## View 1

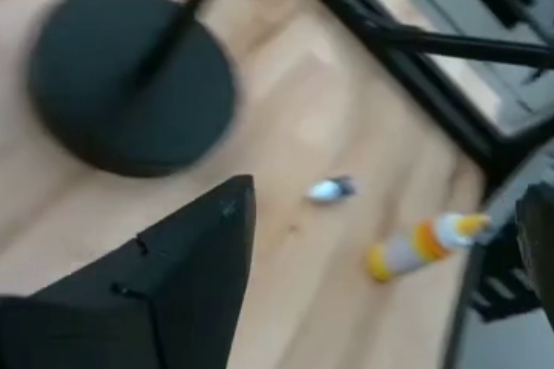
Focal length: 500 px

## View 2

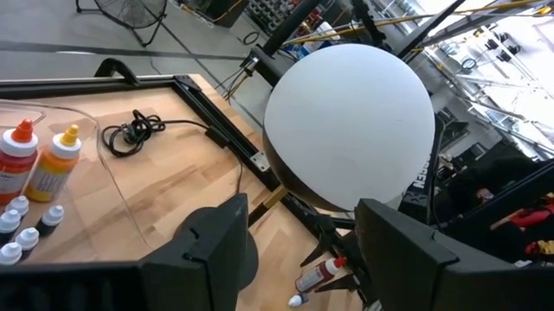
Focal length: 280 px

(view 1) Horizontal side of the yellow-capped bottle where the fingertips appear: left
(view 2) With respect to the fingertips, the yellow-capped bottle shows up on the left side of the frame.
